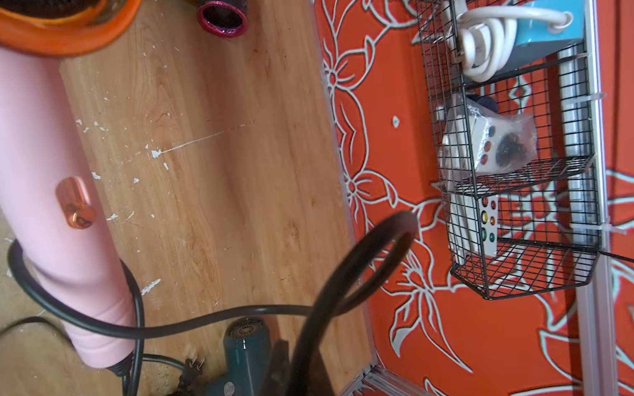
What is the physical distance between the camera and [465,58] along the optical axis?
0.267 metres

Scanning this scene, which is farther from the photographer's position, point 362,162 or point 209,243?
point 362,162

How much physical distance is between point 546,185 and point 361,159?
315 millimetres

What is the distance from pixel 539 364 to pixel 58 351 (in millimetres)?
698

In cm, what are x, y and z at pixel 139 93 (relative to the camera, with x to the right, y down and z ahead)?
(-24.5, -13.4, 36.6)

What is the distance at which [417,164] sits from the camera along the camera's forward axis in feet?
1.780

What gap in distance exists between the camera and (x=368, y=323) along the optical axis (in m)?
0.695

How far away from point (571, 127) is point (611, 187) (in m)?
0.093

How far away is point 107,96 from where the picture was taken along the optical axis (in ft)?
1.120

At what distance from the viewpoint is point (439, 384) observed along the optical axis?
2.089 feet

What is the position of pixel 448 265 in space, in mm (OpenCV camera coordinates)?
(245, 117, 550)

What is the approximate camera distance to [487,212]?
387mm

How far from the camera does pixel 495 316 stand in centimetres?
51.7

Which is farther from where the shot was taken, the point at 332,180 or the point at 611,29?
the point at 332,180

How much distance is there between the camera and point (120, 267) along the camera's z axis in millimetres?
158

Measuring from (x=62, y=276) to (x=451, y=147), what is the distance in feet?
1.182

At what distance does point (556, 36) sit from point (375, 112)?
33.9 cm

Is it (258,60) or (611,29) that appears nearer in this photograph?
(611,29)

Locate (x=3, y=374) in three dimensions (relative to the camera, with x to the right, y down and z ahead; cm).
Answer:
(-33.8, 17.8, 27.8)

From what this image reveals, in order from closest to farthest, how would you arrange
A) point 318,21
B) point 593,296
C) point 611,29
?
point 611,29 → point 593,296 → point 318,21

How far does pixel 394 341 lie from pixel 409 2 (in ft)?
2.183

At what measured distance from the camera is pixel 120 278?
0.157 meters

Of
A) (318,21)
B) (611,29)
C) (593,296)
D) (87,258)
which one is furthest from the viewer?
(318,21)
